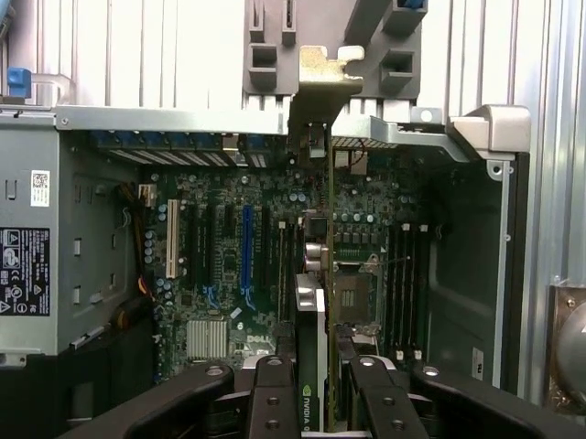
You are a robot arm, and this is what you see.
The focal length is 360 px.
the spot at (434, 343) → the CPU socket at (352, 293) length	0.103 m
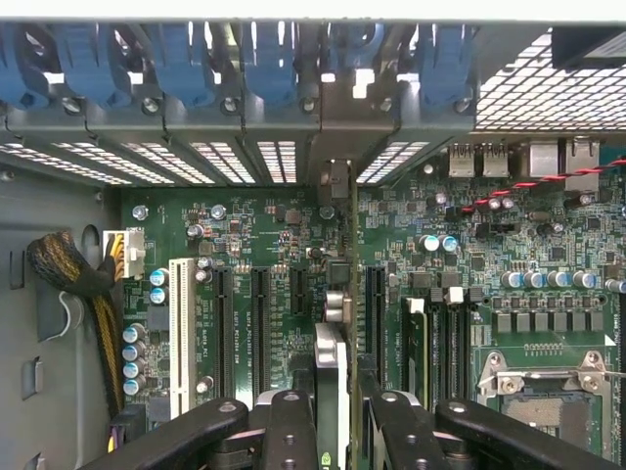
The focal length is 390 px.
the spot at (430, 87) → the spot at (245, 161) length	0.072 m
